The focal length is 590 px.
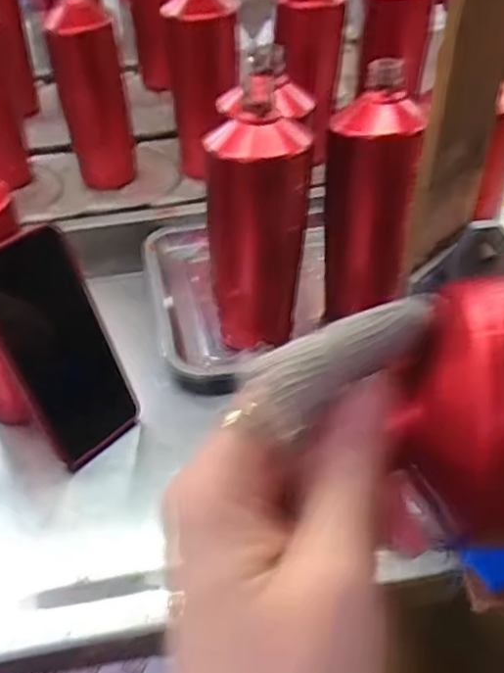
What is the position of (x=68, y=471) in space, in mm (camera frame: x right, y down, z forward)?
(-144, 105, 445)

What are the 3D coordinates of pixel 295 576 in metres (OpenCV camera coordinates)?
(0.011, 0.059, 0.140)

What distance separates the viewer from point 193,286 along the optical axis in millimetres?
632

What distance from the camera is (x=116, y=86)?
0.70 meters

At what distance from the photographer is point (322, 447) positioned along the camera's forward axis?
0.545 feet

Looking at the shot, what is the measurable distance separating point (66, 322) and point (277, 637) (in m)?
0.42

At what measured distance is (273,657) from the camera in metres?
0.13

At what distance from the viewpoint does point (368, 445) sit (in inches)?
6.54

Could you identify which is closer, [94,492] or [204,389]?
[94,492]

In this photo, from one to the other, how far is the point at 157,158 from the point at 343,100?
1.004ft

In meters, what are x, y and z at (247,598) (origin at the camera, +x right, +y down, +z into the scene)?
(-0.001, 0.064, 0.139)

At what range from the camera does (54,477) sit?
445 millimetres

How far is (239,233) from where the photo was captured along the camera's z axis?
48.4 cm

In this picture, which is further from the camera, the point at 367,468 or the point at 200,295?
the point at 200,295

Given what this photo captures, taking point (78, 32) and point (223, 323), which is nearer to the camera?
point (223, 323)

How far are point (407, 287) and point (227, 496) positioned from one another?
36.4cm

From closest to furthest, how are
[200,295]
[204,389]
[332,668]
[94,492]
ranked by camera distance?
[332,668] → [94,492] → [204,389] → [200,295]

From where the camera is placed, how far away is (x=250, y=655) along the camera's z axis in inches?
5.20

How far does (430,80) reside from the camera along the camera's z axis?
0.93 metres

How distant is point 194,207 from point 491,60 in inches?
13.05

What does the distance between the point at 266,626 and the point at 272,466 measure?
0.04 meters

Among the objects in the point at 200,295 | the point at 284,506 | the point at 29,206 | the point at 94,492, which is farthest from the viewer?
the point at 29,206
